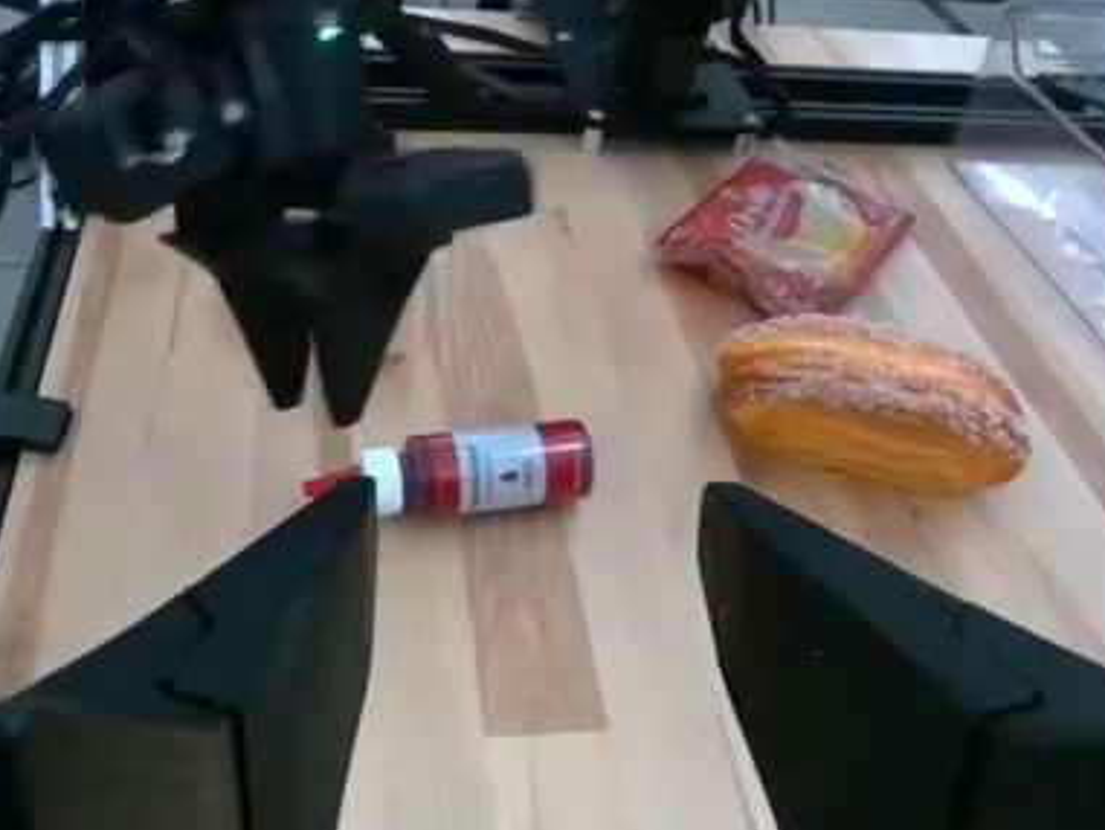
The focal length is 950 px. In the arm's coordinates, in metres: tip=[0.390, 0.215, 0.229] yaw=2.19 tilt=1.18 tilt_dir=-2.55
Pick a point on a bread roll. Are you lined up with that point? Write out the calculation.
Bread roll: pixel (854, 399)
Where the gripper would land if lowered straight down: below the picture
Offset right in the picture ≈ 0.176 m
Offset up in the picture ≈ 0.221 m
Picture right, in the arm's axes = (cos(yaw), sin(yaw)) = (cos(2.19), sin(2.19)) = (-0.580, 0.814)
Picture up, in the arm's axes = (-sin(yaw), cos(yaw)) = (-0.814, -0.580)
Move = offset right * picture right + offset up * picture up = 0.176 * (-0.580, 0.814) + 0.221 * (-0.814, -0.580) = (-0.282, 0.015) m
Goal = tip + move = (0.390, 0.215) + (-0.282, 0.015) = (0.108, 0.230) m
Distance to move = sqrt((-0.282)^2 + 0.015^2) = 0.282 m
Lined up (within 0.02 m)? 0.282 >= 0.02, so no
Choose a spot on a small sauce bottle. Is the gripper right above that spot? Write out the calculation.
Small sauce bottle: pixel (506, 468)
Where the gripper would land if lowered straight down: below the picture
Offset right in the picture ≈ 0.024 m
Offset up in the picture ≈ 0.185 m
Picture right, in the arm's axes = (cos(yaw), sin(yaw)) = (cos(2.19), sin(2.19)) = (-0.580, 0.814)
Picture up, in the arm's axes = (-sin(yaw), cos(yaw)) = (-0.814, -0.580)
Move = offset right * picture right + offset up * picture up = 0.024 * (-0.580, 0.814) + 0.185 * (-0.814, -0.580) = (-0.165, -0.088) m
Goal = tip + move = (0.390, 0.215) + (-0.165, -0.088) = (0.225, 0.127) m
Distance to move = sqrt((-0.165)^2 + (-0.088)^2) = 0.187 m
Lined up (within 0.02 m)? 0.187 >= 0.02, so no
